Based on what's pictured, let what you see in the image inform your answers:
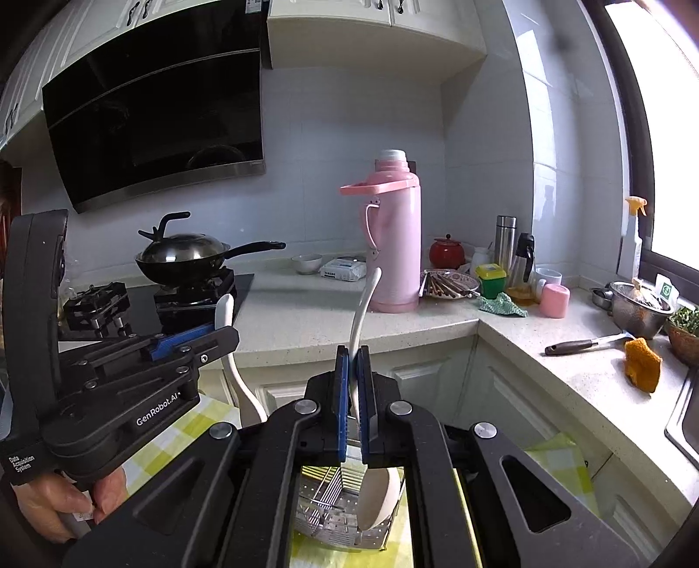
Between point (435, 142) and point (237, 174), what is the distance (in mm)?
812

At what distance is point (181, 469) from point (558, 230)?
37.92 inches

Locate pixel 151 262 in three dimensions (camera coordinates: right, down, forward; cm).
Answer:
(-51.8, -6.8, 55.5)

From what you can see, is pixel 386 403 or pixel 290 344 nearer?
pixel 386 403

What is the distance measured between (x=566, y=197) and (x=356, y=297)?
76.5 cm

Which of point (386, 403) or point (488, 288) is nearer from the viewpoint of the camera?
point (386, 403)

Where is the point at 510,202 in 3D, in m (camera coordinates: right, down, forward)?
(0.490, -0.263, 0.694)

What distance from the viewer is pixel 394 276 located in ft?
1.955

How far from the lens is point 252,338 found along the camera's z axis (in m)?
0.520

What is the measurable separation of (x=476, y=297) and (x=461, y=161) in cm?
58.0

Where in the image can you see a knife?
[585,345]

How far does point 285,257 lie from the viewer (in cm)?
103.8

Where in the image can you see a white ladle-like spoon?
(365, 302)

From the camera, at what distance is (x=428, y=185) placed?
3.466 feet

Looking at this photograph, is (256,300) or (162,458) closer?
(162,458)

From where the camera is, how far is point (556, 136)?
0.559 meters

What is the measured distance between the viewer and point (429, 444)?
0.064 metres

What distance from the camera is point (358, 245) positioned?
1.084 meters

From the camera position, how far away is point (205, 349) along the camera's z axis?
0.489ft
